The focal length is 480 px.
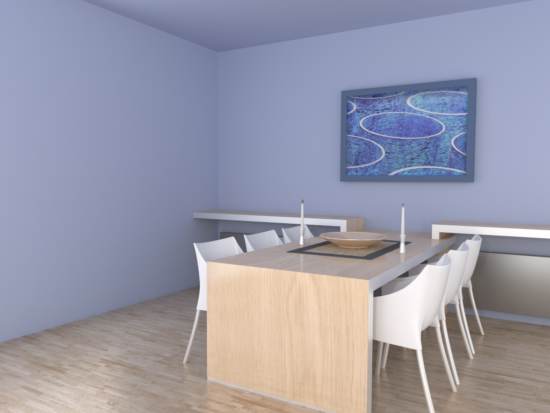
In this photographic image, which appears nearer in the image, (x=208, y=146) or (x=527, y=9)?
(x=527, y=9)

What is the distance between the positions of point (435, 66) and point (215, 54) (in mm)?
2518

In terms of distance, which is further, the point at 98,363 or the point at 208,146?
the point at 208,146

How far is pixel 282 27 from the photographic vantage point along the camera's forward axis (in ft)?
15.4

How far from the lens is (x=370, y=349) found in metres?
2.38

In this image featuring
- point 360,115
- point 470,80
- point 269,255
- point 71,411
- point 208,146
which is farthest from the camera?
point 208,146

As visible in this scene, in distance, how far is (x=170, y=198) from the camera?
16.4ft

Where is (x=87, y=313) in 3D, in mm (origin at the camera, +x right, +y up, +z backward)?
(-1632, -931, -4141)

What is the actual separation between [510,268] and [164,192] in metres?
3.32

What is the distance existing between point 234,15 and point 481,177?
264 cm

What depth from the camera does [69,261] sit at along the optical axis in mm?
3974

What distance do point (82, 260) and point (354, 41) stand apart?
328cm

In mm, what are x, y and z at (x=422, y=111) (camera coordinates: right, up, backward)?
(1351, 869, -4366)

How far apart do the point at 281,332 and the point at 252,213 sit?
263 centimetres

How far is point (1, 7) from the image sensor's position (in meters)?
3.43

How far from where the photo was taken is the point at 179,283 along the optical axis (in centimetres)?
514

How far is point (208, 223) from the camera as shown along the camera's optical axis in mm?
5548

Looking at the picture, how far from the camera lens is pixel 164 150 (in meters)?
4.88

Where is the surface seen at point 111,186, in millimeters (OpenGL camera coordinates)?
(-1484, 178, -4323)

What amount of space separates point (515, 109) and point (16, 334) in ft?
14.4

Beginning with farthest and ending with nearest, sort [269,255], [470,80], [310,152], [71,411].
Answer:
[310,152] → [470,80] → [269,255] → [71,411]

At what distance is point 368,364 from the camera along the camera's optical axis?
2354 mm

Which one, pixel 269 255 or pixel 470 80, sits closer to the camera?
pixel 269 255
